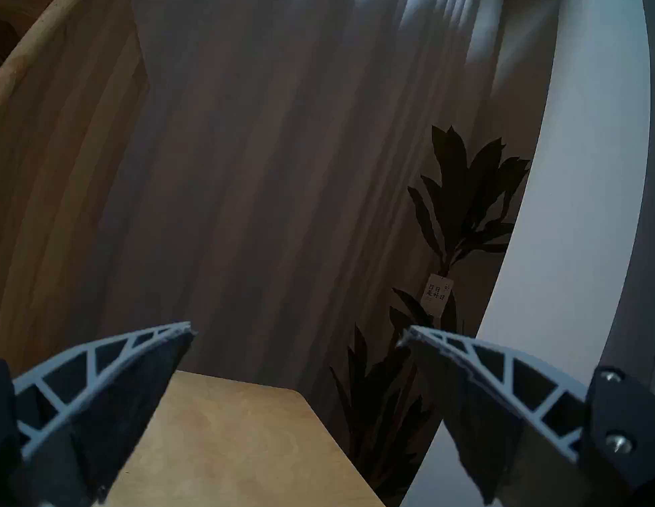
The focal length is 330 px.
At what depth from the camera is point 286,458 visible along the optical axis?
0.386m

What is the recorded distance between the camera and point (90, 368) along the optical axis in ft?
0.214

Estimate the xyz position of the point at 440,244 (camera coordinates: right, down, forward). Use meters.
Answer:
(0.424, -0.033, 1.225)

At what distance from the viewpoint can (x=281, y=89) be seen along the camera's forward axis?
1049mm

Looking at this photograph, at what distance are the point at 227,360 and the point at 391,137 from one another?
1.041 m

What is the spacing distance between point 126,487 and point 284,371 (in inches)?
38.55

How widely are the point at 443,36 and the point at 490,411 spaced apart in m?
1.693

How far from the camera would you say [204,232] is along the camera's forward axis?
1.013 m

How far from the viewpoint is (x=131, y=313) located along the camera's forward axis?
941 mm

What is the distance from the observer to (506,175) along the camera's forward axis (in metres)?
1.113

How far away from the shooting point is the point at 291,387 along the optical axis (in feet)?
3.981

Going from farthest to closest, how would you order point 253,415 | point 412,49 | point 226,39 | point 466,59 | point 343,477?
point 466,59, point 412,49, point 226,39, point 253,415, point 343,477

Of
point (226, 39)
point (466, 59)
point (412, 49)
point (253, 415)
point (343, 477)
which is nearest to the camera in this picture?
point (343, 477)

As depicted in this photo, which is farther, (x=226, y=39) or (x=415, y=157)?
(x=415, y=157)

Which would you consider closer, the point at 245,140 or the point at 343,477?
the point at 343,477

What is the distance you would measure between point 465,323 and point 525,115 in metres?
1.000

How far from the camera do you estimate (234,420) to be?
0.423m

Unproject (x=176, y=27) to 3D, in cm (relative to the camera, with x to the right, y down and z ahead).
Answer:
(-47.0, -71.2, 88.6)

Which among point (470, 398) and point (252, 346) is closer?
point (470, 398)

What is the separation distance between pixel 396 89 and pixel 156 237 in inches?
41.64

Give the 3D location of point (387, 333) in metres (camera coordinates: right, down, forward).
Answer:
(0.246, 0.328, 1.345)

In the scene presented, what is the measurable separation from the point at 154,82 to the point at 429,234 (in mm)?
1028

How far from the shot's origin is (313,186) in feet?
3.740
